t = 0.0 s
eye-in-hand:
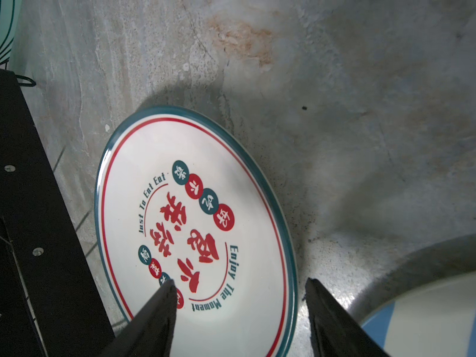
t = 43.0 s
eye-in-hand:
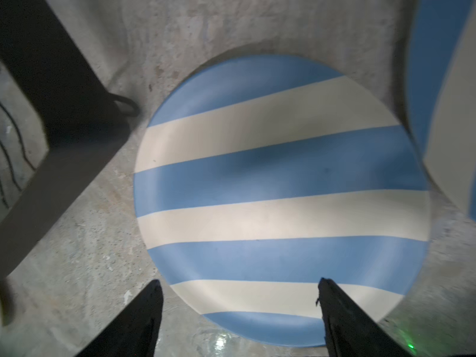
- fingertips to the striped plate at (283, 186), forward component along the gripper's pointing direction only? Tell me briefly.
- 6.2 cm ahead.
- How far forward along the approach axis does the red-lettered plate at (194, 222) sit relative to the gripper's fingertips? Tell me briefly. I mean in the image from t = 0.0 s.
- That'd be 5.9 cm.
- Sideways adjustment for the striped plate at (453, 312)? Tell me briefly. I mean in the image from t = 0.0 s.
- About 9.1 cm to the right, I think.
